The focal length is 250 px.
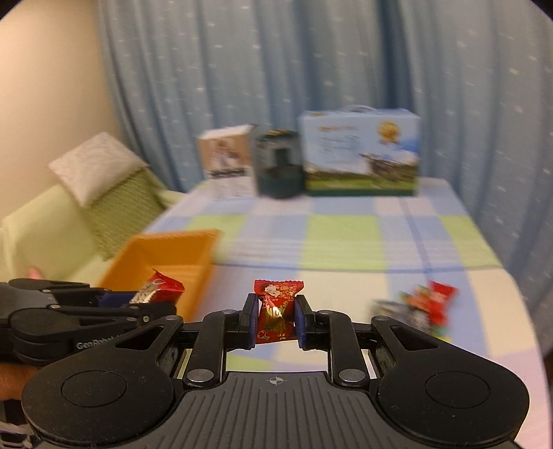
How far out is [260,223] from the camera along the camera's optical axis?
57.9 cm

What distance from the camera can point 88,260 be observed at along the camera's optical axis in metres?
1.164

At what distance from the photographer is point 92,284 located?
1011 mm

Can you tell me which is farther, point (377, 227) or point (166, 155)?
point (166, 155)

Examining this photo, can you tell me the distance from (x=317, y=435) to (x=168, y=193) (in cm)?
145.7

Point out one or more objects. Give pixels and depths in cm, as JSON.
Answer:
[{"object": "tray", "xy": [179, 256], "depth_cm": 48.8}, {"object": "small red wrapped candy", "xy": [276, 303], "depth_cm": 13.4}]

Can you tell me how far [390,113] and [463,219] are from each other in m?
0.300

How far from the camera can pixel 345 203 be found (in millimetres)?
598

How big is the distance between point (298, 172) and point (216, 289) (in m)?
0.359

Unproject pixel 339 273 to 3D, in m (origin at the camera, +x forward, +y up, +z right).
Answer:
(0.417, -0.056, 0.106)

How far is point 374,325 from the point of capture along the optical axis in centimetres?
8.5

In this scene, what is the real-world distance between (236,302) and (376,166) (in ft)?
1.435

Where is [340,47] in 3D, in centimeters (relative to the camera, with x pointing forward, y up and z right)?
(55.5, 52.9, 18.0)

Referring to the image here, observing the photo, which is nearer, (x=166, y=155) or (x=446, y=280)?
(x=446, y=280)

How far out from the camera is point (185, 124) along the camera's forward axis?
117.9cm

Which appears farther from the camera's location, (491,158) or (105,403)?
(491,158)

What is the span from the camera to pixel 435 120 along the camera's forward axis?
0.594 meters

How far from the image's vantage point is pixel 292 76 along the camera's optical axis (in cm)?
75.5
